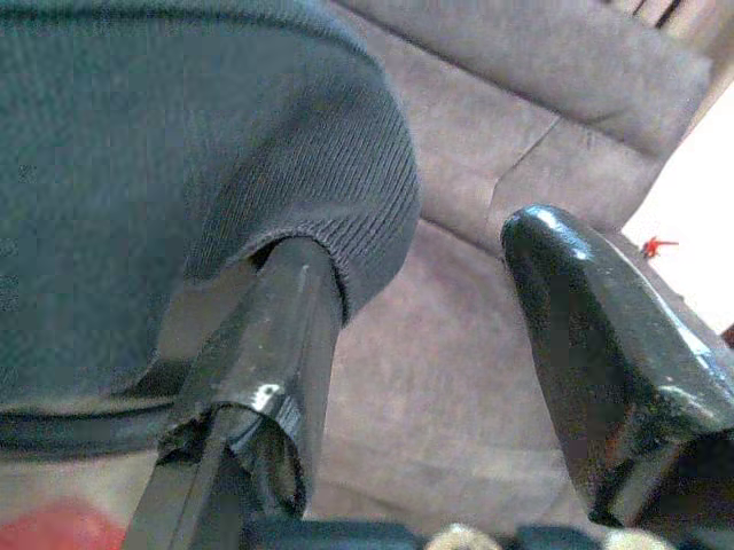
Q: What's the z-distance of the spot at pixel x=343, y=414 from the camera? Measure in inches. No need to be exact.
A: approximately 23 in
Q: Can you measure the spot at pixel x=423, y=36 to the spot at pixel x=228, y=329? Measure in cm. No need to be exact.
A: approximately 96 cm
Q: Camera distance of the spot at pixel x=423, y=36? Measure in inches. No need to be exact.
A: approximately 35 in
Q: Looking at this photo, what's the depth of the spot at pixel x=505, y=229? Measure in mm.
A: approximately 107 mm
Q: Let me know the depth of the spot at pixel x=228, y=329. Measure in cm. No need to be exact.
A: approximately 6 cm
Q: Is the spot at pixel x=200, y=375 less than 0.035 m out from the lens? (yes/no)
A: no
